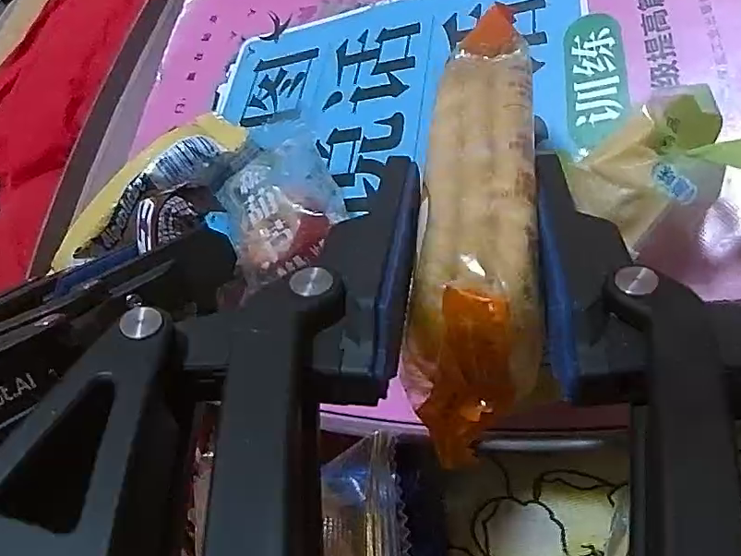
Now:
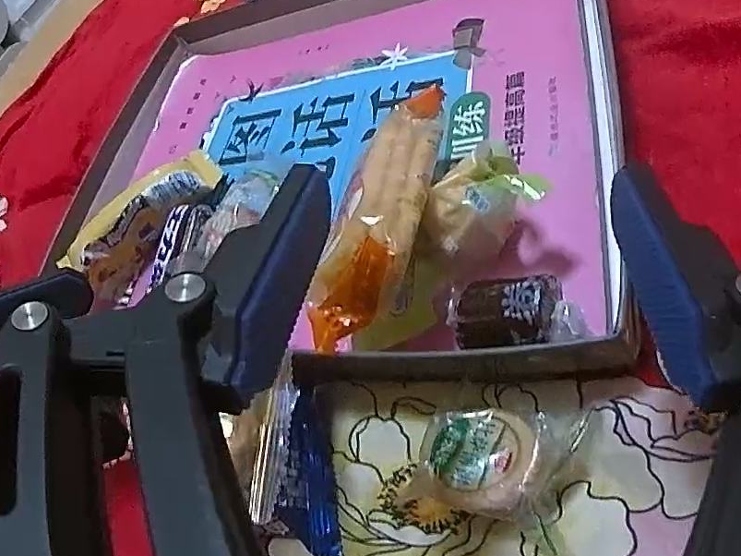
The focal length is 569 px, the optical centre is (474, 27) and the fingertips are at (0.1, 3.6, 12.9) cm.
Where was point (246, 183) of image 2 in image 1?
[279, 150]
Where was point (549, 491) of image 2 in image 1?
out of view
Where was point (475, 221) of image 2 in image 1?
[667, 212]
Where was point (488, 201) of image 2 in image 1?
[693, 185]
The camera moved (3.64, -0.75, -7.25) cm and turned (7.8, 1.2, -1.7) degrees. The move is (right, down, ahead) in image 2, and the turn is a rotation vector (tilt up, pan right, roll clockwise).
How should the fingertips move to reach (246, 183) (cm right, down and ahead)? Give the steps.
In image 1: (279, 150)
Lens distortion: too large to triangulate
Depth ≈ 22.1 cm
Right of the camera ≈ -9.7 cm
Down from the camera ≈ 6.6 cm
Offset = (right, down, depth) − fingertips = (-9.7, 6.6, 22.1) − (0.1, 3.6, 12.9) = (-9.8, 3.0, 9.2) cm
If I closed now, would that point be between the fingertips? no
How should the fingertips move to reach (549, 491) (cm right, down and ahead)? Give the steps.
In image 1: out of view, so can't triangulate
Depth ≈ 11.3 cm
Right of the camera ≈ 2.0 cm
Down from the camera ≈ 12.4 cm
Offset = (right, down, depth) − fingertips = (2.0, 12.4, 11.3) − (0.1, 3.6, 12.9) = (1.9, 8.8, -1.6) cm
If I closed now, would that point be between the fingertips? no
